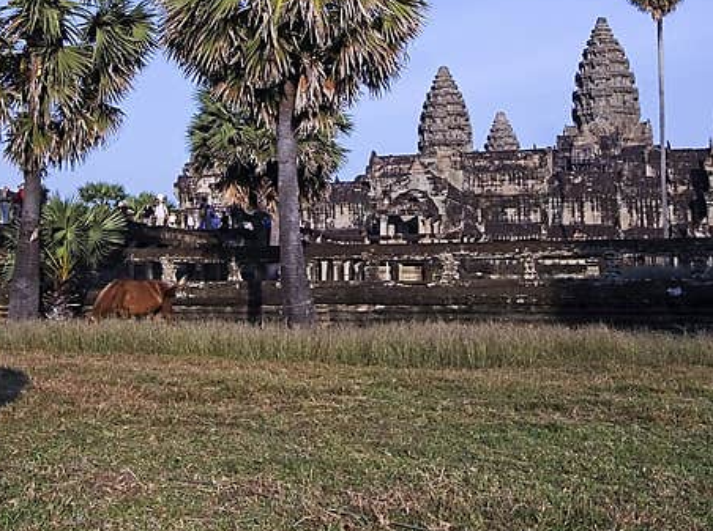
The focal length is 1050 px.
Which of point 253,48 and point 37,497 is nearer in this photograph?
point 37,497

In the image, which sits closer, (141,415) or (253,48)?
(141,415)

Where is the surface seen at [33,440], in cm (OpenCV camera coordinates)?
(-230, 125, 745)

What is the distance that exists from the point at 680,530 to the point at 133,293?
1654cm

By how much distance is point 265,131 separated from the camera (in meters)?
32.3

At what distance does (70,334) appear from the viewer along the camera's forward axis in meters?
16.4

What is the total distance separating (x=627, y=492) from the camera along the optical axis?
237 inches

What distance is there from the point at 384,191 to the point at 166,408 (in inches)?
2043

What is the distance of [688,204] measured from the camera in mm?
57280

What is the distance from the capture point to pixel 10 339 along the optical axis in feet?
53.7

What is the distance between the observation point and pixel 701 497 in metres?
5.94

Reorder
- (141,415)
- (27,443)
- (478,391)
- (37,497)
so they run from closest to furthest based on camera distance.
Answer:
(37,497)
(27,443)
(141,415)
(478,391)

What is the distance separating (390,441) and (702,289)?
43.2 feet

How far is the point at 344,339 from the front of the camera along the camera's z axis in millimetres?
15022

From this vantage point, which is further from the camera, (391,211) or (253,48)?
(391,211)

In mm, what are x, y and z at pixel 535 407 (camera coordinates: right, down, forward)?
(1563, 1238, 9684)

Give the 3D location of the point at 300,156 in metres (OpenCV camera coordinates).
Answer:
(-1.76, -3.43, 33.07)

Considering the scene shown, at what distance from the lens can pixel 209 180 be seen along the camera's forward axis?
49942mm

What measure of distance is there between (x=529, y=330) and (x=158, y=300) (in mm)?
8358

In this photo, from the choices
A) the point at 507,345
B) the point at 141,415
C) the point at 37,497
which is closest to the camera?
the point at 37,497

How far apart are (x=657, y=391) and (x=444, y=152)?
2228 inches

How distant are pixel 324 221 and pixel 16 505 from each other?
190 feet

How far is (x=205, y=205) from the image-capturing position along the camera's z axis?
48.7 metres
